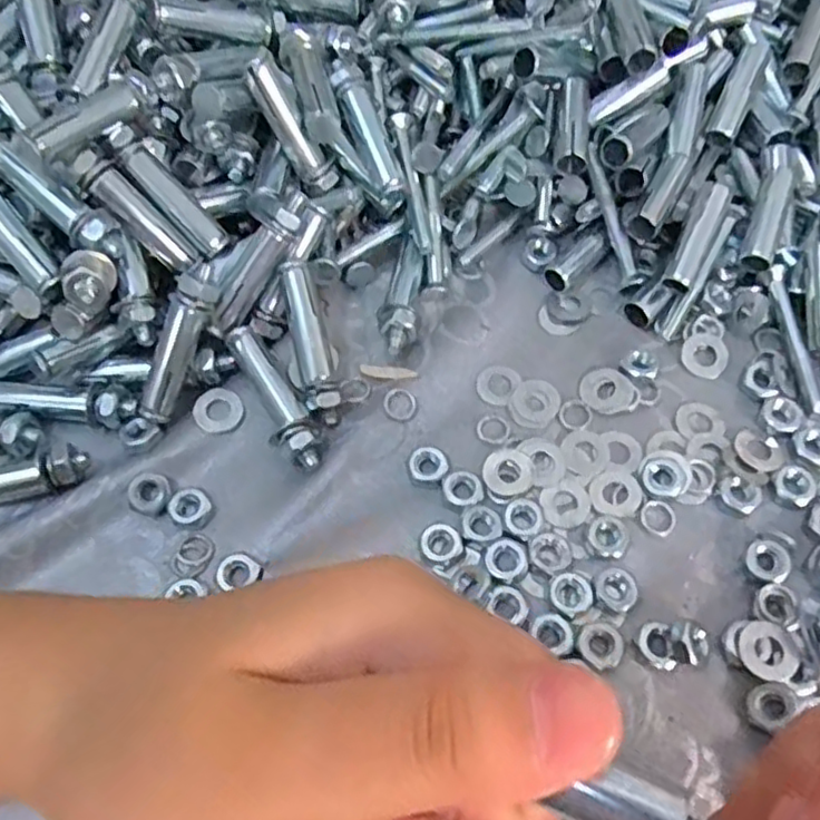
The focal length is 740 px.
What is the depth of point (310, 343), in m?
0.25
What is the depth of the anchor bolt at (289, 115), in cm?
26.3
